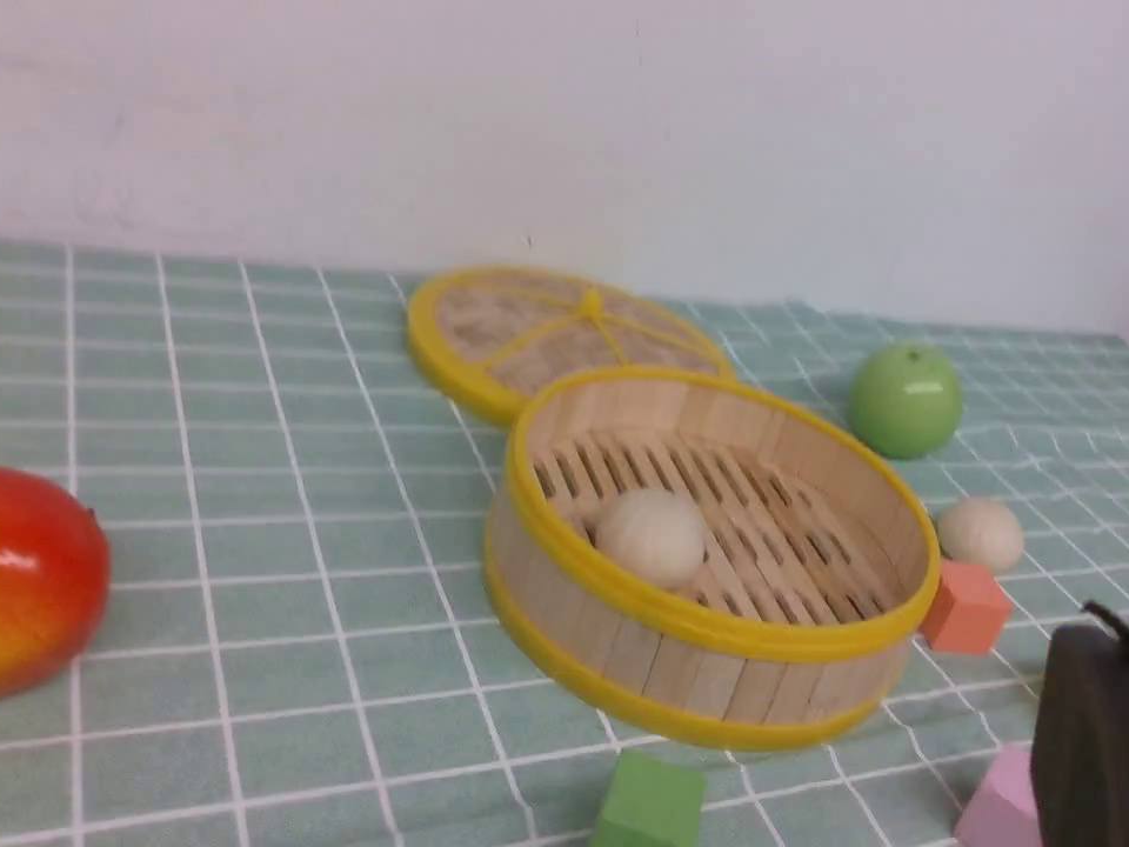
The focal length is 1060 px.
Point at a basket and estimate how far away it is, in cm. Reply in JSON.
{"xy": [748, 662], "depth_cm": 43.2}
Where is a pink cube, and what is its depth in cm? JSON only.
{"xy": [994, 809], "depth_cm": 43.6}
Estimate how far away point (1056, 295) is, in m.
1.085
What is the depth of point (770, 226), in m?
0.875
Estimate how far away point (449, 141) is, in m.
0.717
